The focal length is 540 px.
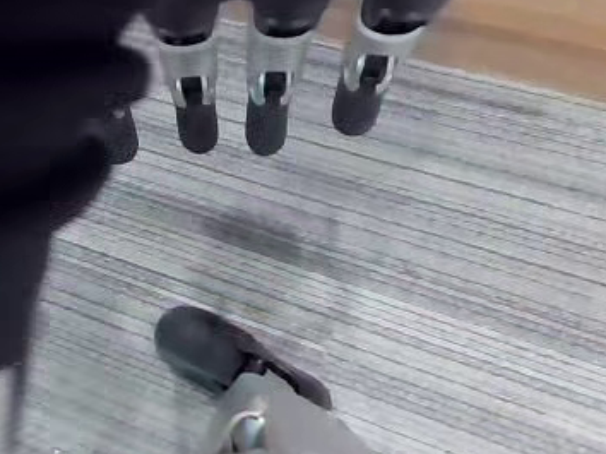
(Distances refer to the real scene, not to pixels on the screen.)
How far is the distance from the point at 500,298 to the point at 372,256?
11.5cm

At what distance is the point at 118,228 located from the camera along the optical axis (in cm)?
53.3

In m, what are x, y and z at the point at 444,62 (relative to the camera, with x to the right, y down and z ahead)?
(0.138, -0.166, 0.579)

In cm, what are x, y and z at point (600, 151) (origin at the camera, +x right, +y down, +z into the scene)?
(26.7, -7.1, 56.6)

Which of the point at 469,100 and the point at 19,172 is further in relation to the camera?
the point at 469,100

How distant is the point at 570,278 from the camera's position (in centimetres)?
54.5

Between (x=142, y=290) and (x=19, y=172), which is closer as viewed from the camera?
(x=19, y=172)

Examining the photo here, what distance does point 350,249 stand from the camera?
1.779 feet

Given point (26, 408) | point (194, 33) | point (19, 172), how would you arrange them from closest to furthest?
point (19, 172) → point (194, 33) → point (26, 408)

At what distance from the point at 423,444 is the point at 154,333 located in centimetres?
25.5

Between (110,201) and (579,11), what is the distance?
446mm

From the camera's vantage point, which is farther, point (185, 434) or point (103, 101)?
point (185, 434)

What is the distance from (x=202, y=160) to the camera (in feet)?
1.814

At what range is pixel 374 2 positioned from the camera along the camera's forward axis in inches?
4.27

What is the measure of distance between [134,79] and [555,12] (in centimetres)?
50.5

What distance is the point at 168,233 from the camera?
1.757 ft

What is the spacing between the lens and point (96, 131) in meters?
0.064

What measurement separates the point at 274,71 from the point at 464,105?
18.14 inches

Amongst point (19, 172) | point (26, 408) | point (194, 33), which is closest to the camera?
point (19, 172)

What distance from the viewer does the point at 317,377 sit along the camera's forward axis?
0.516m

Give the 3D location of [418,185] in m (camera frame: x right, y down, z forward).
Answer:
(0.108, -0.041, 0.556)

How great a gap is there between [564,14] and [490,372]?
1.008 ft

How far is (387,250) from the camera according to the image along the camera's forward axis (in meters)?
0.544
